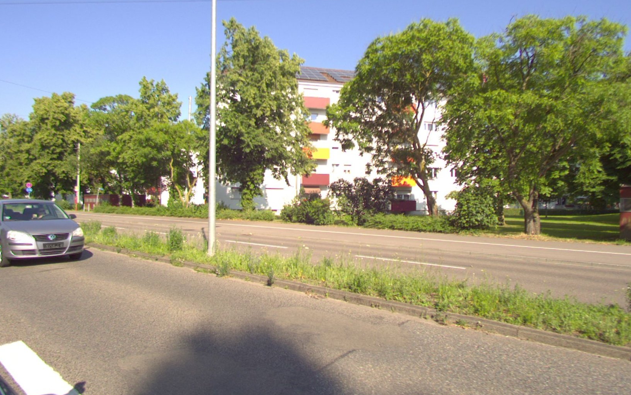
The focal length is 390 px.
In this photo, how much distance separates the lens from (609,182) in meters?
25.3

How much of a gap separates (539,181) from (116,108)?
121 feet

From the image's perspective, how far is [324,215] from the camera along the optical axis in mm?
22057

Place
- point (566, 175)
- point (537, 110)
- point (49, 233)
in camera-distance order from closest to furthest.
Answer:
1. point (49, 233)
2. point (537, 110)
3. point (566, 175)

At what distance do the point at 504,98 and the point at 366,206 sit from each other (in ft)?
33.2

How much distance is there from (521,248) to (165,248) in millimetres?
10227

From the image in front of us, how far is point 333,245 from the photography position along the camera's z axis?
12.7 meters

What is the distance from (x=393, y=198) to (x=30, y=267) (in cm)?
1844

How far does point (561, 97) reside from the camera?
13597 millimetres

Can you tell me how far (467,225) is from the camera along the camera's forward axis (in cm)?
1756

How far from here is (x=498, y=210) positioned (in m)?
17.0

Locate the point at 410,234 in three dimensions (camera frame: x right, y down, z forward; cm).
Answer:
(388, 148, 1593)

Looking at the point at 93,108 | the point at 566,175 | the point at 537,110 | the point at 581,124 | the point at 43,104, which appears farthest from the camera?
the point at 43,104

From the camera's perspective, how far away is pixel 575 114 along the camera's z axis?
43.9 ft

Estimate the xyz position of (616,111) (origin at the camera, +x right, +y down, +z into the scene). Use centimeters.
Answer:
(1012, -280, 1328)

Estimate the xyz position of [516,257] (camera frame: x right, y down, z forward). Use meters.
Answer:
(5.47, 1.59, 10.70)

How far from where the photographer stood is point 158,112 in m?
35.6

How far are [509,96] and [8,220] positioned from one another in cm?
1606

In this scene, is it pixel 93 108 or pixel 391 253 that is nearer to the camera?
pixel 391 253

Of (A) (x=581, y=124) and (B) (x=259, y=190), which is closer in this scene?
(A) (x=581, y=124)

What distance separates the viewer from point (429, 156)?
64.9ft

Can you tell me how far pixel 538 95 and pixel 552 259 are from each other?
6.60 m

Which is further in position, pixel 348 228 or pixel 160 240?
pixel 348 228
